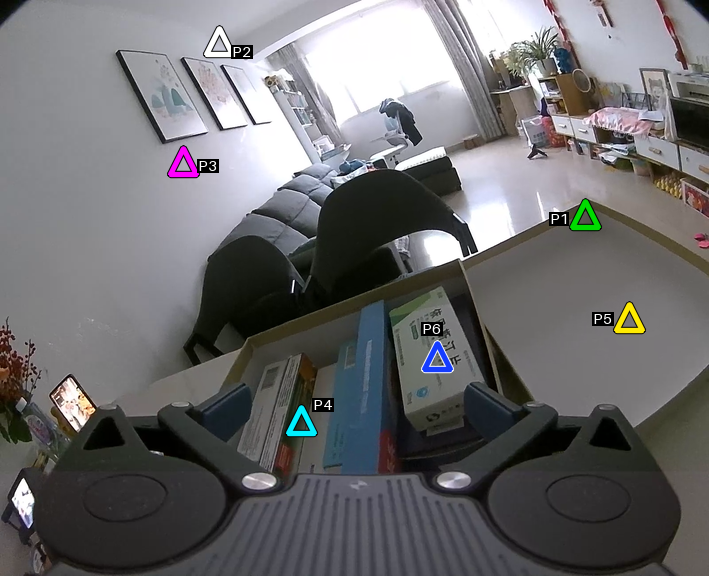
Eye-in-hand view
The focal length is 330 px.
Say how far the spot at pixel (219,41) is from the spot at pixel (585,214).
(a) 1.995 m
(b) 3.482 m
b

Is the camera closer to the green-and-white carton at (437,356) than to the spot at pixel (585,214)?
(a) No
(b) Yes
b

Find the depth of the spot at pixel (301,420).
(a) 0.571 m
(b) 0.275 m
b

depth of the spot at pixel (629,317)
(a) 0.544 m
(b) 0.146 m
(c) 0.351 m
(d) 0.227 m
d

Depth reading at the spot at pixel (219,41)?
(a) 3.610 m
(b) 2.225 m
b

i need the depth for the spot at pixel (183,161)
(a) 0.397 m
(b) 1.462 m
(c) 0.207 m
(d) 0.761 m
b

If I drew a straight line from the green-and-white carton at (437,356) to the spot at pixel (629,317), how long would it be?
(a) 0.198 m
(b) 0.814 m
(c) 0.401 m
a

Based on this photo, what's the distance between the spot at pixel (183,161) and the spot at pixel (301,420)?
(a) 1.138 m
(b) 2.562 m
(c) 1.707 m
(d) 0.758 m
c

